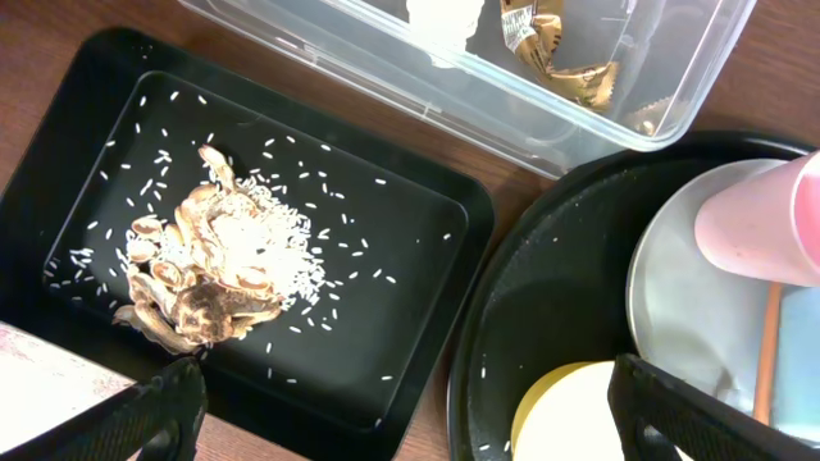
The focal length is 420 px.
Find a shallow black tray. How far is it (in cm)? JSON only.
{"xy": [545, 322], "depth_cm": 28.5}
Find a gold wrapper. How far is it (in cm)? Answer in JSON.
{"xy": [533, 36], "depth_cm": 26.6}
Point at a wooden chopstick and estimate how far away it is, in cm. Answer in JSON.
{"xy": [764, 386], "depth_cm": 28.1}
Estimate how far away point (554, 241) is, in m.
0.29
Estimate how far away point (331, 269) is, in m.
0.28
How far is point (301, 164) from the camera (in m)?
0.29
